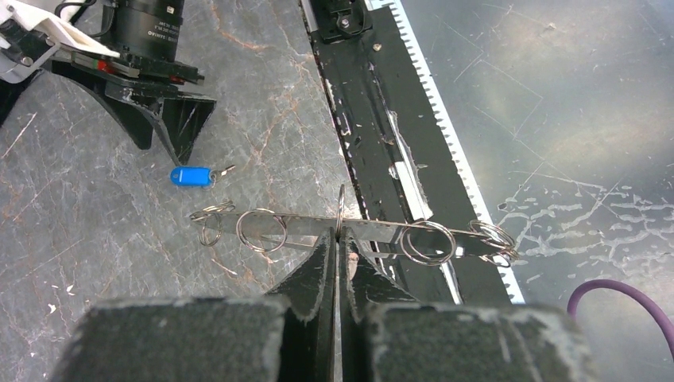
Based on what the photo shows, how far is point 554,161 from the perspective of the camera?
1.256ft

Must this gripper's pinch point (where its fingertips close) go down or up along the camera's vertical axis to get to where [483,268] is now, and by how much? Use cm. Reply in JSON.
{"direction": "down", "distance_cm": 6.0}

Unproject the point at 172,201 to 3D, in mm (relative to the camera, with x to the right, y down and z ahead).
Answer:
(-197, 11, 397)

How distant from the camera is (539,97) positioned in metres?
0.41

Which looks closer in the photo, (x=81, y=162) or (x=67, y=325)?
(x=67, y=325)

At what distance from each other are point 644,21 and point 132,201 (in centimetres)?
66.9

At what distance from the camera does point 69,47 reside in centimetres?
23.8

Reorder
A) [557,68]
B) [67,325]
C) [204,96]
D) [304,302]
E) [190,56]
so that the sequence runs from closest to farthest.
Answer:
[304,302] < [204,96] < [67,325] < [557,68] < [190,56]

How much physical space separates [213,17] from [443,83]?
32.7 cm

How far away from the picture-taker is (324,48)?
0.45 metres

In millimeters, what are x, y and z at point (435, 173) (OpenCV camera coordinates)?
(104, -21, 386)

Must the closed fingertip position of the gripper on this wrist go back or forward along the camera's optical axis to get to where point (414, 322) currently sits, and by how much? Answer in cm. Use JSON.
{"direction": "back", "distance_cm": 11.7}

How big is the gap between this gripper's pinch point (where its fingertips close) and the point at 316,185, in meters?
0.25

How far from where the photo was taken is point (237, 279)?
1.202 ft

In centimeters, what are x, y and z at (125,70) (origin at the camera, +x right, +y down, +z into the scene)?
(-16.2, -9.1, 25.5)

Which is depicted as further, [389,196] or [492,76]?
[492,76]

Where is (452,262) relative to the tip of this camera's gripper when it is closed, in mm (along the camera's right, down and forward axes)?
(116, 54, 206)

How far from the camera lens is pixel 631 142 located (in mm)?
385

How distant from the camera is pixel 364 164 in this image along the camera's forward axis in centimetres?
39.7

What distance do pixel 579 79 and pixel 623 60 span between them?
0.207ft

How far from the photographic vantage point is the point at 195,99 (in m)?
0.32

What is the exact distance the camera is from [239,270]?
36.9 centimetres

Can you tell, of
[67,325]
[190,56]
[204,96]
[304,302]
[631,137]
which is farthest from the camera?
[190,56]

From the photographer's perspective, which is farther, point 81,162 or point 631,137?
point 81,162

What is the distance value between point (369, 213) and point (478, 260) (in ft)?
0.40

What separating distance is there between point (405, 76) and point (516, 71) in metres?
0.14

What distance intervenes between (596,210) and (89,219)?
22.32 inches
